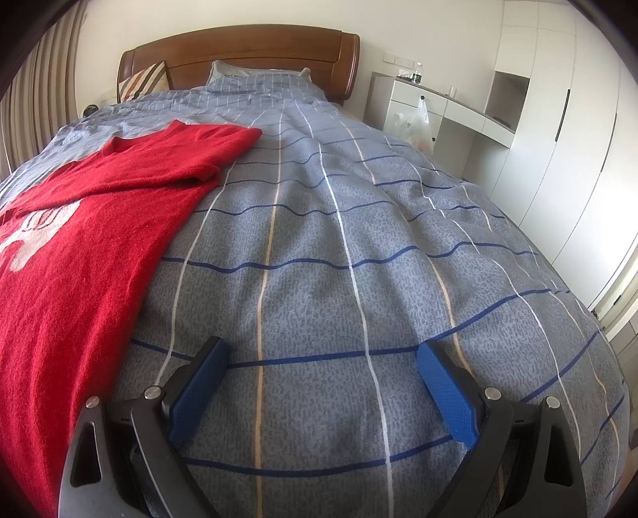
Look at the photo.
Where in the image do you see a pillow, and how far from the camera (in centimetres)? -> (255, 76), 105 centimeters
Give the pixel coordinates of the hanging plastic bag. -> (417, 124)
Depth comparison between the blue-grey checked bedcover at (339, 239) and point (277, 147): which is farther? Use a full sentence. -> For the blue-grey checked bedcover at (339, 239) versus point (277, 147), the deeper object is point (277, 147).
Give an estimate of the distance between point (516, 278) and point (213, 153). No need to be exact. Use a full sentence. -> The real-world distance between point (516, 278) and point (213, 153) is approximately 26 centimeters.
